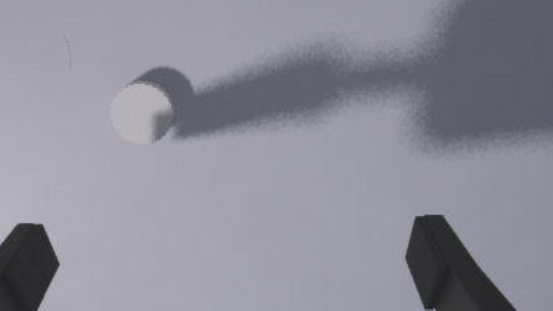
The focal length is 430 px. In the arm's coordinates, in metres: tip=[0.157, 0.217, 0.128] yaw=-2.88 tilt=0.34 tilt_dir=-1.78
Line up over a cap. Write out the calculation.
Cap: pixel (142, 112)
Spot straight below the gripper: (214, 171)
Gap right in the image ≈ -0.025 m
Gap up in the image ≈ 0.029 m
Image right, in the arm's axes = (cos(yaw), sin(yaw)) = (cos(-2.88), sin(-2.88)) = (-0.966, -0.259)
Image up, in the arm's axes = (-sin(yaw), cos(yaw)) = (0.259, -0.966)
Move = gap right × image right + gap up × image up = -0.025 × (-0.966, -0.259) + 0.029 × (0.259, -0.966) = (0.032, -0.022) m
Target = tip + move = (0.157, 0.217) + (0.032, -0.022) = (0.189, 0.195) m
Length of the move = √(0.032² + (-0.022)²) = 0.039 m
Already lined up (within 0.02 m)? 0.039 ≥ 0.02, so no
